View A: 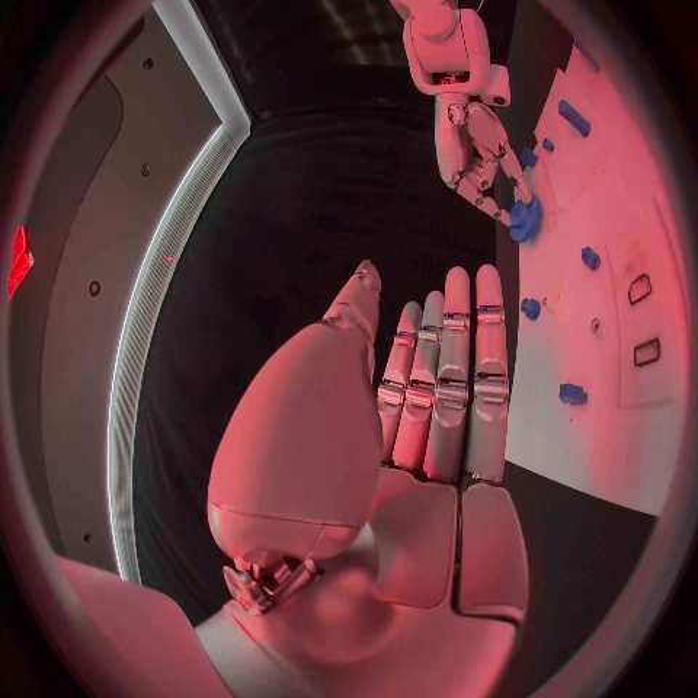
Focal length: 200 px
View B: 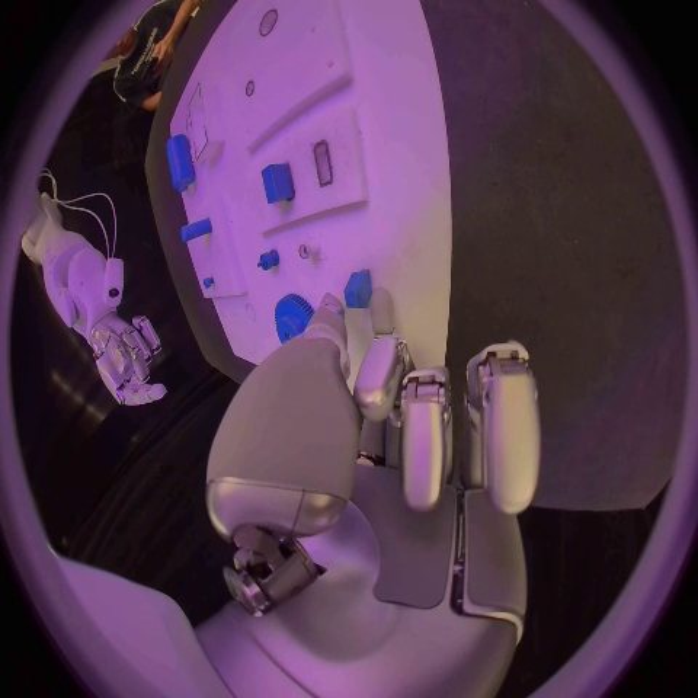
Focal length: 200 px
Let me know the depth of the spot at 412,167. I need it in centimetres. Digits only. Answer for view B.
9.4
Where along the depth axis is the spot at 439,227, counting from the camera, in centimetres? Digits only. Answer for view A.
60.6
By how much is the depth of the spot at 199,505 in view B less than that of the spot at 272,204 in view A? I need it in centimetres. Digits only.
37.0
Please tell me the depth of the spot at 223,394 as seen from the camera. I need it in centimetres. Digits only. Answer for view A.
65.4
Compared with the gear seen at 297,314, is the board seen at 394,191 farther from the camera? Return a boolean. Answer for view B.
false
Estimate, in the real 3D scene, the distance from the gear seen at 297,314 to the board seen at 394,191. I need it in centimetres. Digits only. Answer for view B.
12.4
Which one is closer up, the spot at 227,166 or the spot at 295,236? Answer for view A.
spot at 295,236
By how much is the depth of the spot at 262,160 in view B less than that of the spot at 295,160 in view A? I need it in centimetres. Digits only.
72.6
